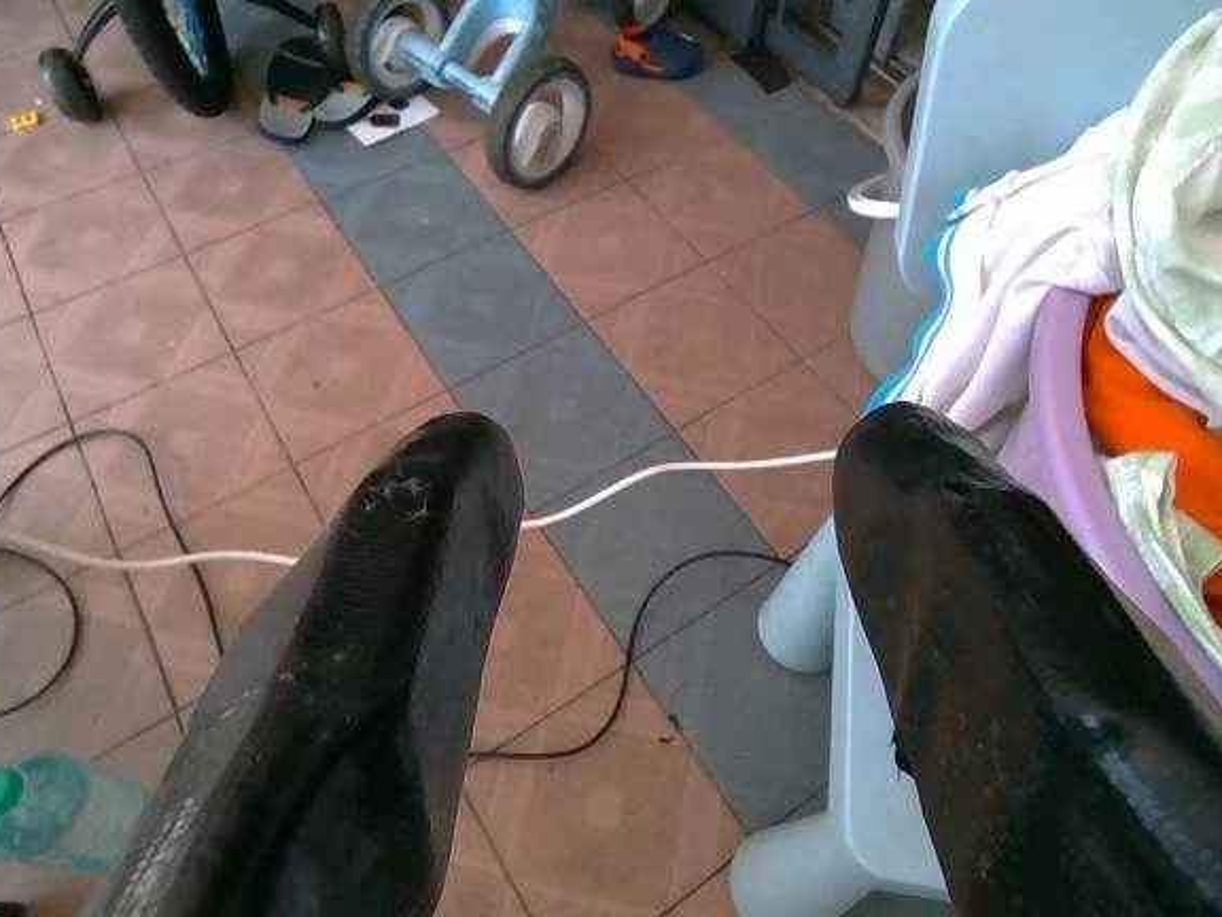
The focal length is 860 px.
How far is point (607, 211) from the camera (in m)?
1.167
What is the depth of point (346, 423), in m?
0.999
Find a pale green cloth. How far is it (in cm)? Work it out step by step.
Position in the image: (1206, 151)
Edge pixels: (1203, 20), (1203, 391)
Size in the image = 391 - 20 = 371 px
Real size ≈ 13.0 cm
Depth = focal length · real size / size in the image = 860 · 13.0 / 371 = 30.1 cm
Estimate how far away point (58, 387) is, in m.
1.010
